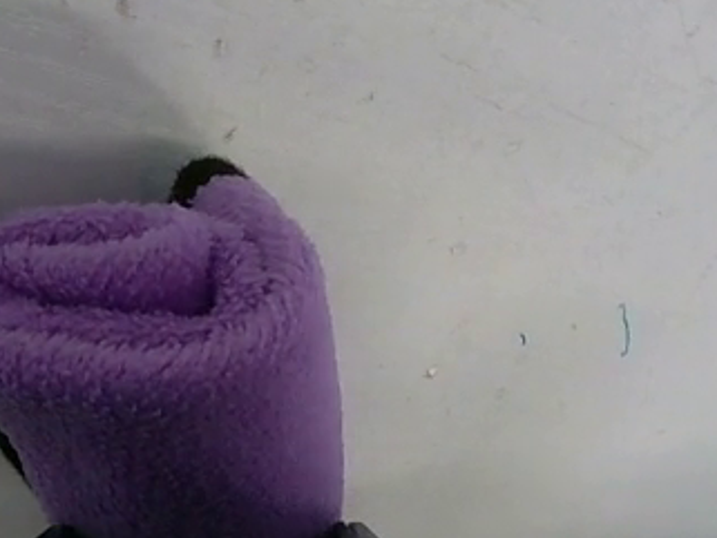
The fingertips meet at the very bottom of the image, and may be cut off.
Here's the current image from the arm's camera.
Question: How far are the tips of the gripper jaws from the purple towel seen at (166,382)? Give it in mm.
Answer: approx. 46 millimetres

